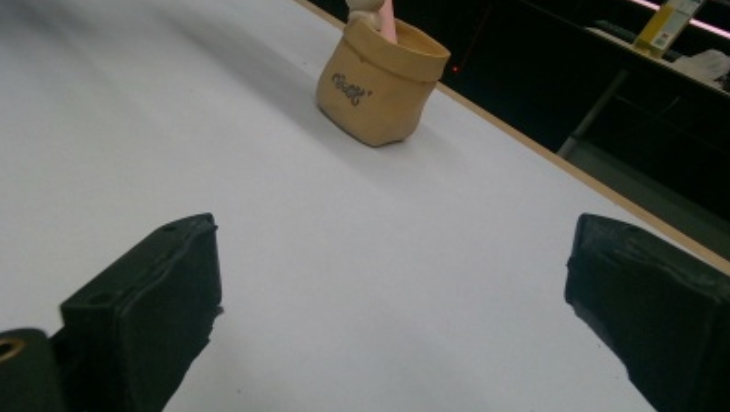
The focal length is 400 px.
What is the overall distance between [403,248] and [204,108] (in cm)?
16.3

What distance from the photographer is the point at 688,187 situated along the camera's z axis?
1.452 m

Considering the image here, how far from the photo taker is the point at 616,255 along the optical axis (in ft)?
0.259

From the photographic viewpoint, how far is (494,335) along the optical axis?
19.7 centimetres

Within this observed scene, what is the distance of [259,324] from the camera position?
15.8 centimetres

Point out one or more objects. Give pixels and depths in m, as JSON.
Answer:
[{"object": "cup", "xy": [381, 84], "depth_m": 0.275}]

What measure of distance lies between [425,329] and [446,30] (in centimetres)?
188.2

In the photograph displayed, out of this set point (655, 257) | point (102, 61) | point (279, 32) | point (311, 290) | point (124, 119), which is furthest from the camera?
point (279, 32)

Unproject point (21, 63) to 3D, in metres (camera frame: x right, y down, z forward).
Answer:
(-0.206, -0.085, 0.236)

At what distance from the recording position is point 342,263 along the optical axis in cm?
20.0

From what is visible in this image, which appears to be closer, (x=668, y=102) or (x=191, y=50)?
(x=191, y=50)

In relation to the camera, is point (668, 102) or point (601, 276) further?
point (668, 102)

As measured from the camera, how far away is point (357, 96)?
0.286m

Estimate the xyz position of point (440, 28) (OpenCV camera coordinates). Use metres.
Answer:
(0.343, -0.804, 1.817)

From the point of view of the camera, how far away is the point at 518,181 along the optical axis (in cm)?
35.0

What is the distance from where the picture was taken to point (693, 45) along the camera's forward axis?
1273 mm

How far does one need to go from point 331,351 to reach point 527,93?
5.671ft

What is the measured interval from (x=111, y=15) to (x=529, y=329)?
0.389m
